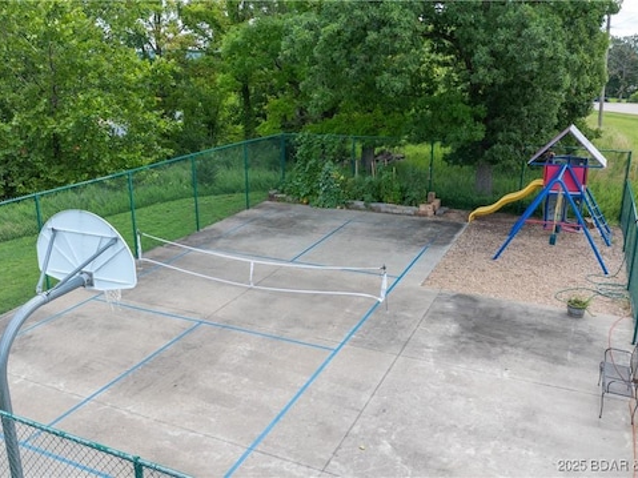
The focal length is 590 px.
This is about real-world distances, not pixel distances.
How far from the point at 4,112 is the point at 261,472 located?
1783cm

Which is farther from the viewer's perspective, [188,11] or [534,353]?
[188,11]

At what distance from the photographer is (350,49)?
15.7 meters

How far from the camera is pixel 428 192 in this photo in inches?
747

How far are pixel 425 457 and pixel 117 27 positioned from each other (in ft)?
71.2

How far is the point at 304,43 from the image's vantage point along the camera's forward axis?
1653cm

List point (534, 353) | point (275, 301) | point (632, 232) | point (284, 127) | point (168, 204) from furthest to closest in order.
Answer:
point (284, 127)
point (168, 204)
point (632, 232)
point (275, 301)
point (534, 353)

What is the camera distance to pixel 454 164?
1903 cm

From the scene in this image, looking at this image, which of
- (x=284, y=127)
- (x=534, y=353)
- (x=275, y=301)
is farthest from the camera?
(x=284, y=127)

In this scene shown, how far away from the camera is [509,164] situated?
57.5ft

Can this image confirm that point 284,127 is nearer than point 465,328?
No

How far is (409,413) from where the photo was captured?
315 inches

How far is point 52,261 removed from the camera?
6403 mm

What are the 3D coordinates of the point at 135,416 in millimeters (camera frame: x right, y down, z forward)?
(-2475, 2385, 7869)

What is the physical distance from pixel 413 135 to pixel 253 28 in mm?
7962

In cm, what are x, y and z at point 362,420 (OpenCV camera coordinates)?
(58, 239, 786)

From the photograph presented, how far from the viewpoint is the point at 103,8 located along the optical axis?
24.1 m

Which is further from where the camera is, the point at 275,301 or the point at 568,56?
the point at 568,56

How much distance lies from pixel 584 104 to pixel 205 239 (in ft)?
39.0

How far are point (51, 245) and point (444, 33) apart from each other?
1337cm

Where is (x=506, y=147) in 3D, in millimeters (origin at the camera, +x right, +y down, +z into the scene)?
(5351, -2626, 17219)

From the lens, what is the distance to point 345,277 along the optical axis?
13.1m

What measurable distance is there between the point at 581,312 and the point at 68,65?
55.9ft
